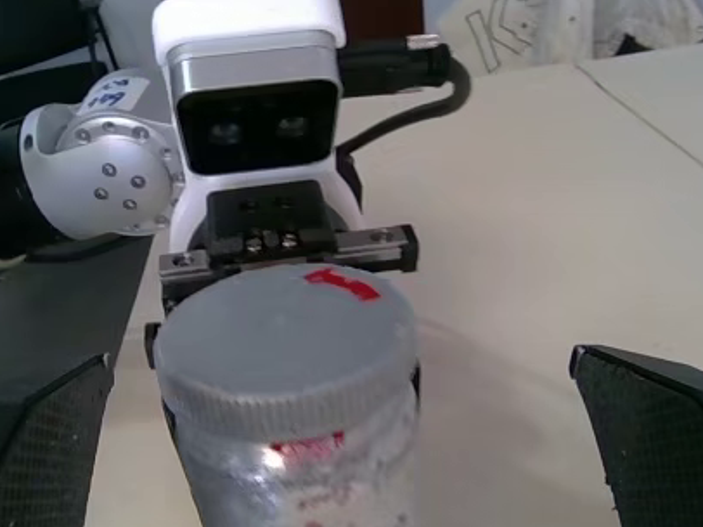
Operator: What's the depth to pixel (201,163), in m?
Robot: 0.191
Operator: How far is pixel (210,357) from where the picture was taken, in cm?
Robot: 12.0
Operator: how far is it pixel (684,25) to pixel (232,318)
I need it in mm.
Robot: 1229
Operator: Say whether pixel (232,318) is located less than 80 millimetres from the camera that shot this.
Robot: no
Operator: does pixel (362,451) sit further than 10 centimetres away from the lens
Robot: yes
